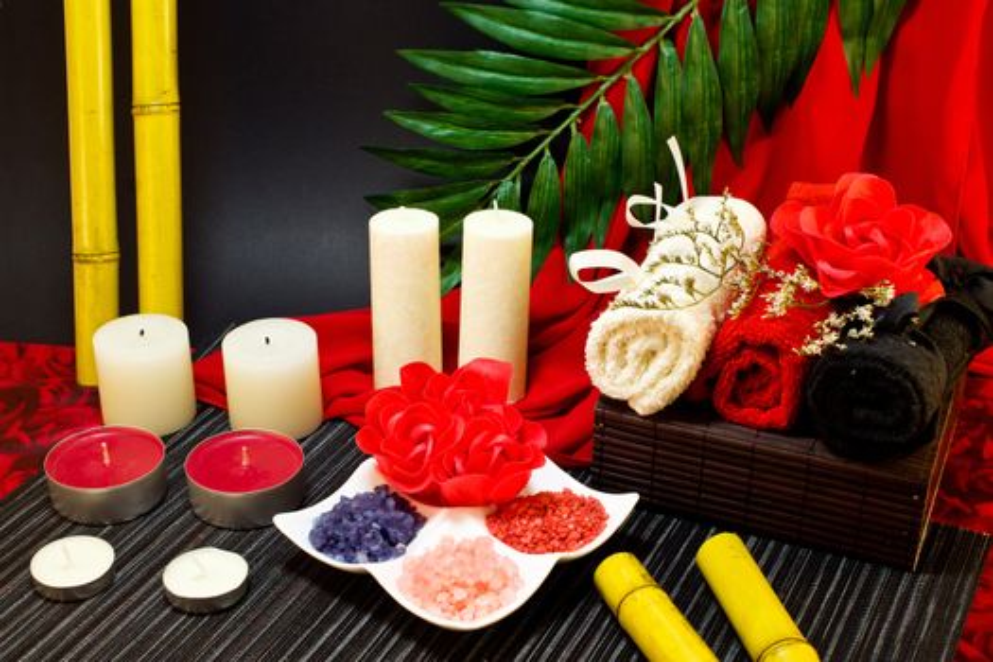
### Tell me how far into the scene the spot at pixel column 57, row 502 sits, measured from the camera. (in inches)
36.5 inches

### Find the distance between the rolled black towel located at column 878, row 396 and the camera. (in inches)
34.0 inches

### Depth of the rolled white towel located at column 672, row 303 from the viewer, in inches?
35.7 inches

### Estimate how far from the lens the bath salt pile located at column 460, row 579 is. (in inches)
33.6 inches

